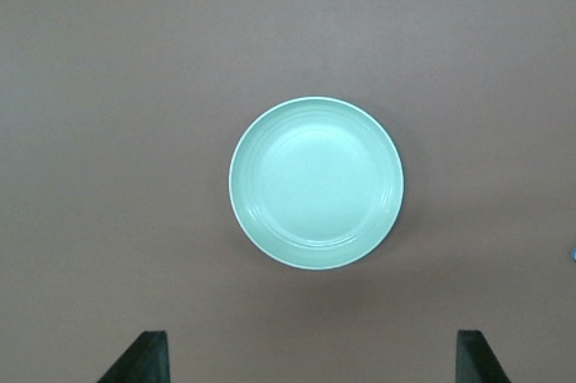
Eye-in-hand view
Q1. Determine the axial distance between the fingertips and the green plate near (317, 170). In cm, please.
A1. 40.8

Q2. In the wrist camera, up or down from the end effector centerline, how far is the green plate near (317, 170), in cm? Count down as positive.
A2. -1.2

